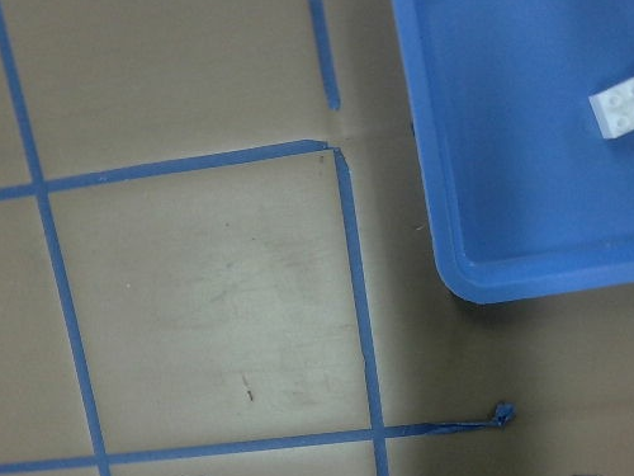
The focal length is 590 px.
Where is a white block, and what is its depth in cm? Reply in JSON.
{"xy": [624, 108], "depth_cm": 40.9}
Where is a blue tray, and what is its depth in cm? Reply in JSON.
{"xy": [544, 206], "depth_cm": 44.4}
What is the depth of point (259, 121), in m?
0.446
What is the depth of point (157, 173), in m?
0.459
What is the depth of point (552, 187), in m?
0.441
